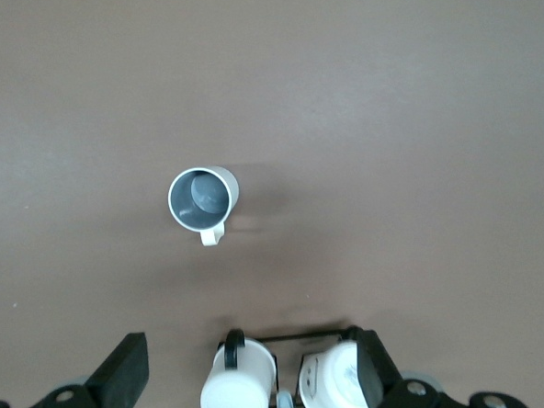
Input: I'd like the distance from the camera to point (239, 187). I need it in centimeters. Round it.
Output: 55 centimeters
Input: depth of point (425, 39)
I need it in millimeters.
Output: 490 millimeters
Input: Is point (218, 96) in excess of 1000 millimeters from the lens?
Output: no
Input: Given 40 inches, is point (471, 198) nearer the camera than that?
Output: yes
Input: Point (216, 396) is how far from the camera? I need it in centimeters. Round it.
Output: 44 centimeters
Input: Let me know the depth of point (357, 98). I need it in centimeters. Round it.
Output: 51 centimeters
